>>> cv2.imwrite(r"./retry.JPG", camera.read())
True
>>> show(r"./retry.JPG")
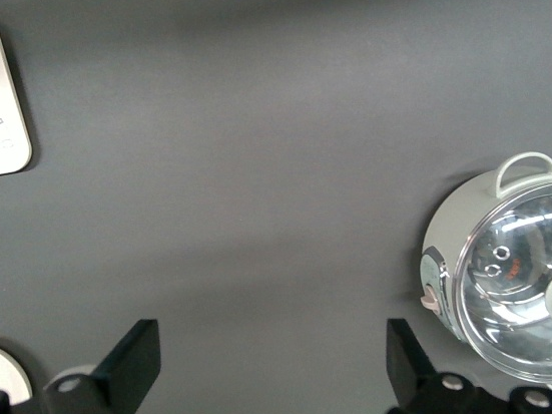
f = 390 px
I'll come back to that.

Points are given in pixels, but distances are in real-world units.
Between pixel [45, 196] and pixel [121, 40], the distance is 258 millimeters.
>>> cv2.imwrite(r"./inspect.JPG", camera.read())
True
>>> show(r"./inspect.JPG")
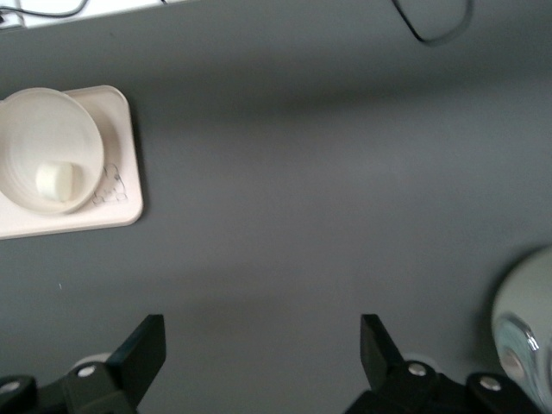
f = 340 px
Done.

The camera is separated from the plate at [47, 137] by 541 millimeters.
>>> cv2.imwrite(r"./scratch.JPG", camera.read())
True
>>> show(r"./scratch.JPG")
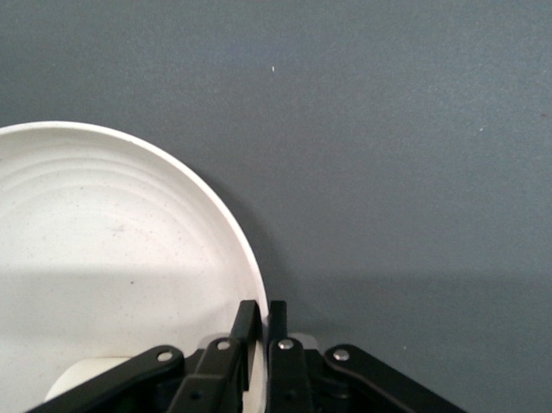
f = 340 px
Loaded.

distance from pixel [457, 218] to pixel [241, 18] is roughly 151 millimeters
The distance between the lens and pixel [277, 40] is 169 millimeters.
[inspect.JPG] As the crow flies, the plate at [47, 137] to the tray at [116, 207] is 161 millimeters.
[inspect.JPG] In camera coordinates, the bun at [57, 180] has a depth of 548 millimeters.
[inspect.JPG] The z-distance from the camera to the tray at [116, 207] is 547 millimeters.
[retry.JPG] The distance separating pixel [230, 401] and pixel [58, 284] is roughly 332 millimeters.
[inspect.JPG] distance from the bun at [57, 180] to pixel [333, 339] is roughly 529 millimeters
